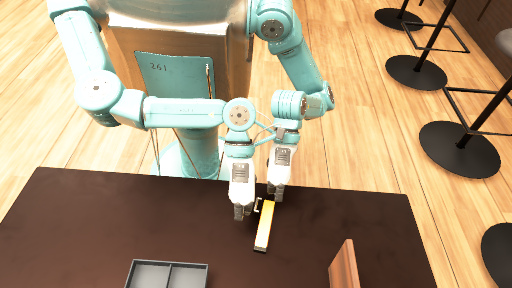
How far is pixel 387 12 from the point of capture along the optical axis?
3.178 m

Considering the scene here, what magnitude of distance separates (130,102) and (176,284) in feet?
1.207

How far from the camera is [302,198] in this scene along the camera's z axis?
785 millimetres

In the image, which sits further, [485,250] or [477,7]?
[477,7]

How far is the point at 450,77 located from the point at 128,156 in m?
2.455

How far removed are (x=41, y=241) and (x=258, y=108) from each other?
1.586 metres

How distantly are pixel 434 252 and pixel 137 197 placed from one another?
4.633 feet

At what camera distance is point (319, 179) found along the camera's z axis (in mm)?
1753

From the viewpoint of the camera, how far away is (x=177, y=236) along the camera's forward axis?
0.697m

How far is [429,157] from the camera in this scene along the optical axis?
75.56 inches

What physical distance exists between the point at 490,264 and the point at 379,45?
194.4 cm

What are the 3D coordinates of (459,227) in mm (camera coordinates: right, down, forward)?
(1032, 424, 1607)

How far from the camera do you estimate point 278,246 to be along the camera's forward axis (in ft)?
2.285

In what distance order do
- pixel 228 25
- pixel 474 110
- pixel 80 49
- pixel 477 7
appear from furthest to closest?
pixel 477 7, pixel 474 110, pixel 228 25, pixel 80 49

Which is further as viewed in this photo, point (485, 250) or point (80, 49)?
point (485, 250)

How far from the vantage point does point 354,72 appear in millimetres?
2477

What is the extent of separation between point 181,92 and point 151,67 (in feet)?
0.339

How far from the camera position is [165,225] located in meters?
0.712

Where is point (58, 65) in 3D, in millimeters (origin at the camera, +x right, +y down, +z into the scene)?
(-1427, -567, 2289)

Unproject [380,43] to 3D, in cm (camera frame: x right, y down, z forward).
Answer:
(110.4, -89.1, 280.9)

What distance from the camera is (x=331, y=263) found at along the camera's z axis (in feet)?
2.125

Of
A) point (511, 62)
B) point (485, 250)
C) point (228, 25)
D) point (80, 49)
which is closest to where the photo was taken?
point (80, 49)

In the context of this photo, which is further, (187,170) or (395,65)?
(395,65)
